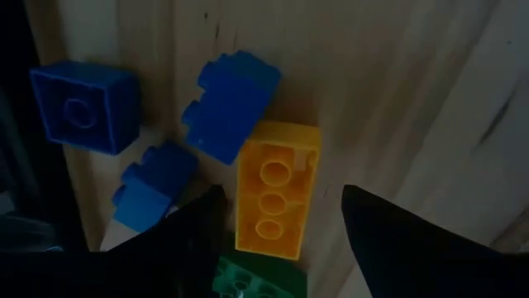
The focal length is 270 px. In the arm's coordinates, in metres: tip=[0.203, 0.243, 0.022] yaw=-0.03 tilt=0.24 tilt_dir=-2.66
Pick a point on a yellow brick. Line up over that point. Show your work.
Yellow brick: at (275, 199)
Spot straight below the gripper: (291, 194)
Offset right in the image ≈ -0.007 m
Offset up in the image ≈ -0.005 m
Image right, in the arm's axes = (cos(yaw), sin(yaw)) = (cos(-0.03), sin(-0.03)) = (1.000, -0.030)
Image up, in the arm's axes = (-sin(yaw), cos(yaw)) = (0.030, 1.000)
Move = offset right × image right + offset up × image up = -0.007 × (1.000, -0.030) + (-0.005) × (0.030, 1.000) = (-0.007, -0.005) m
Goal = tip + move = (0.203, 0.243) + (-0.007, -0.005) = (0.196, 0.238) m
Distance to move = √((-0.007)² + (-0.005)²) = 0.009 m
Lined up before the move (within 0.02 m)? 0.009 < 0.02, so yes
